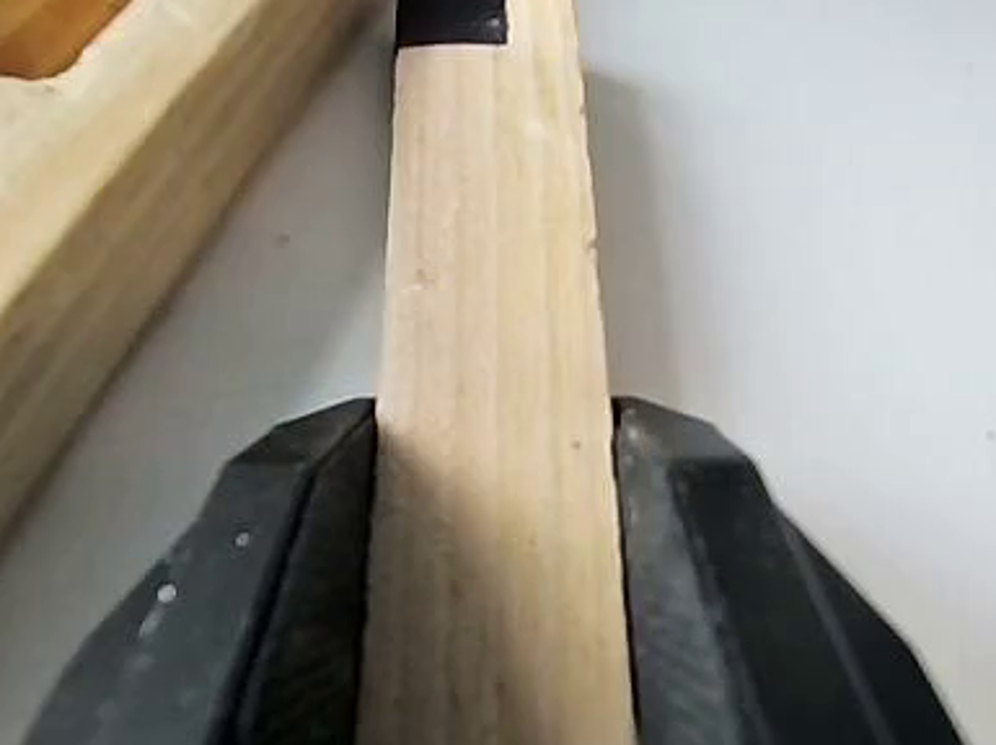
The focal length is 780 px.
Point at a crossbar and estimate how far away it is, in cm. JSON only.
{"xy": [485, 177], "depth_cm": 11.1}
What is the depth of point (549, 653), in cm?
8.0
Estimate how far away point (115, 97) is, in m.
0.10
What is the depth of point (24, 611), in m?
0.09
